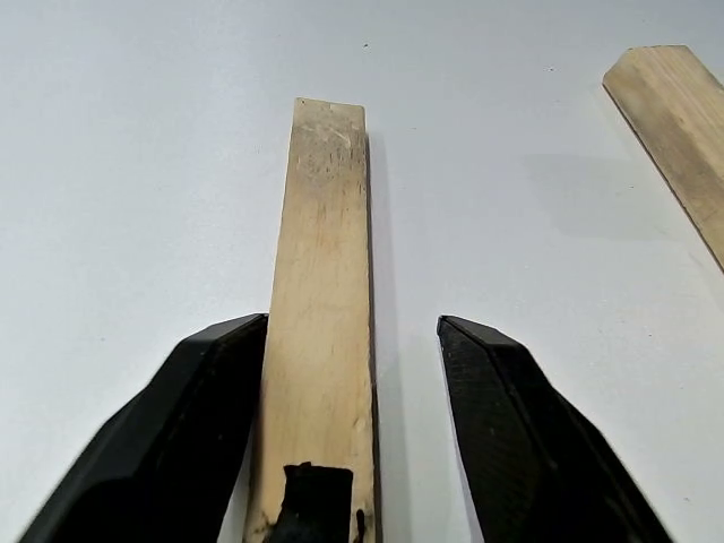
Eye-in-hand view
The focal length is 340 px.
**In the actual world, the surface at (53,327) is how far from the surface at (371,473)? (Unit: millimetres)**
Roughly 91 mm in a straight line.

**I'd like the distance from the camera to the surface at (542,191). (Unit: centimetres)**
Close to 13.4 cm.

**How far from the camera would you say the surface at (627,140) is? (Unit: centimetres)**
Estimated at 15.6 cm.

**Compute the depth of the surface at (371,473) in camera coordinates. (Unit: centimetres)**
The camera is 7.2 cm from the surface at (371,473).

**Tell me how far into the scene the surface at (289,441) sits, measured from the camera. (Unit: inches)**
About 2.9 in.

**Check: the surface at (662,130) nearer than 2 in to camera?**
No

